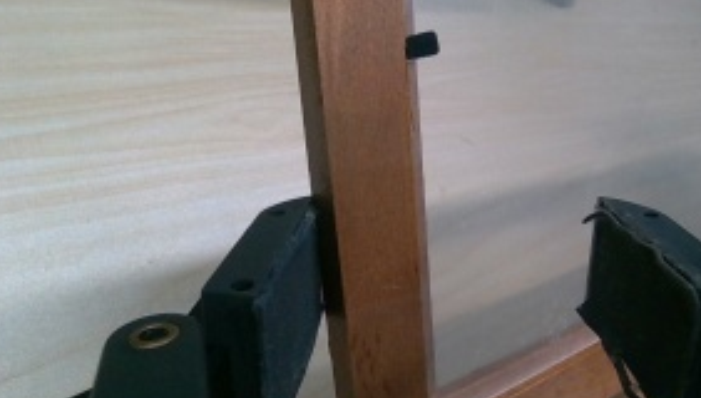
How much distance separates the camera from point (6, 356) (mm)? Maybe 148 millimetres.
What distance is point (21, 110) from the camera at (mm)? Roughly 184 millimetres.
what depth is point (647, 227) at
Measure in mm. Around 83 millimetres.
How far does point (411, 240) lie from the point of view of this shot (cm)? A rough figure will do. About 10 centimetres.
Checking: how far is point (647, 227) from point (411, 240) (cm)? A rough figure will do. They're about 4 centimetres apart.
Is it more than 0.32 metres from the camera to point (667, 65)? nope
